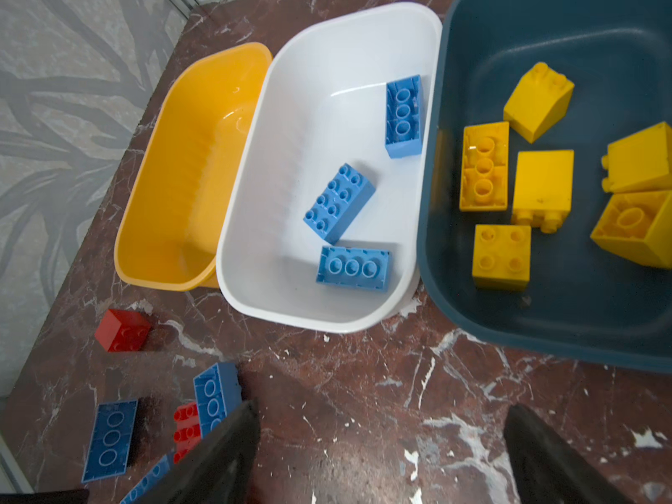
How would you describe where the shallow white plastic tub seen at column 319, row 116 is, relative to the fingers, on all three gripper axes (meters)? -> 0.059 metres left / 0.073 metres up / 0.277 metres forward
Checking alignment with the shallow yellow plastic tub seen at column 168, row 233: does the arm go left or right? -> left
Project the fingertip-to-shallow yellow plastic tub seen at column 168, row 233 vector onto the approach axis: how long is it (meters)? -> ~0.248 metres
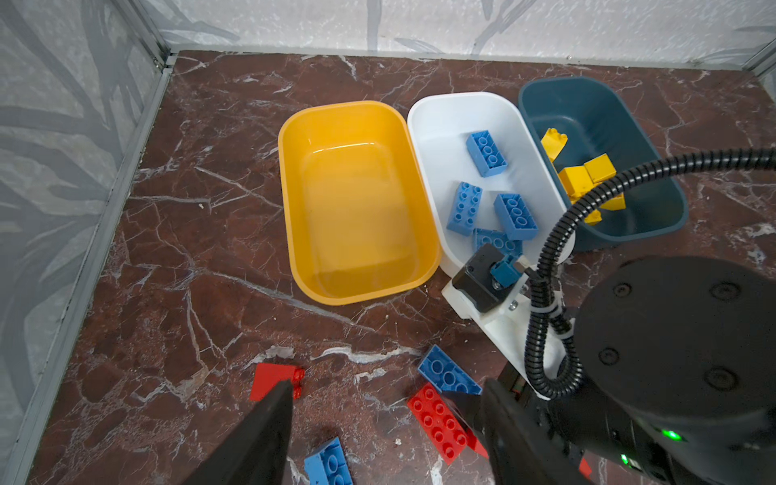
How would you describe where the shallow white plastic tub seen at column 445, row 117 is, relative to the fingers, on all three gripper axes (meters)? -> 0.093 metres right / 0.061 metres up / 0.372 metres forward
Checking alignment with the blue lego seen at column 437, row 367: does the arm go left or right? -> right
Project the fingertip-to-blue lego seen at column 437, row 367 vector onto the approach axis: how long is it (meters)? -> ~0.146 metres
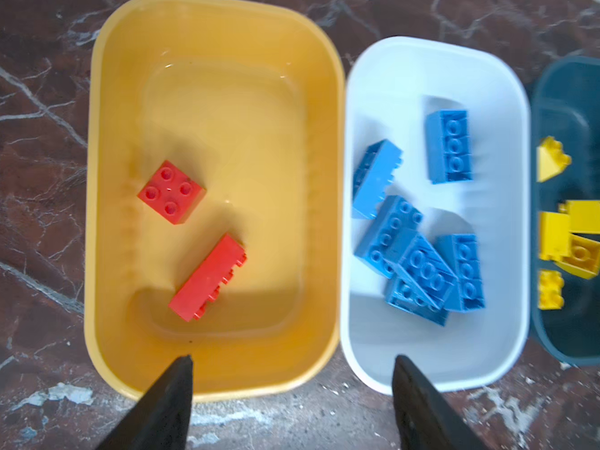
How would you describe where the shallow yellow plastic tub seen at column 217, row 93 is, relative to the fingers, on all three gripper axes (meters)? -> 0.060 metres left / 0.049 metres up / 0.210 metres forward
Checking alignment with the blue lego seen at column 400, row 217: does the arm go left or right? -> right
Project the fingertip-to-blue lego seen at column 400, row 217 vector onto the approach axis: how long is it (meters)? -> ~0.172 metres
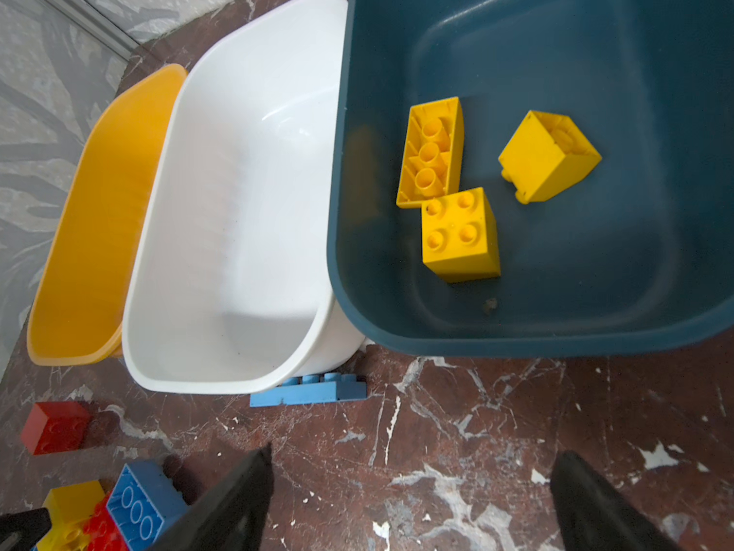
How would you describe where the yellow brick seen at column 550, row 156 is, relative to the fingers, on all three gripper axes (meters)? -> 0.071 metres right / 0.065 metres up / 0.104 metres forward
Checking alignment with the blue brick seen at column 145, row 503: does the arm go left or right? -> left
Project the fingertip-to-dark teal tub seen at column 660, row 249 vector onto the approach axis: how long is it (meters)? -> ~0.079 metres
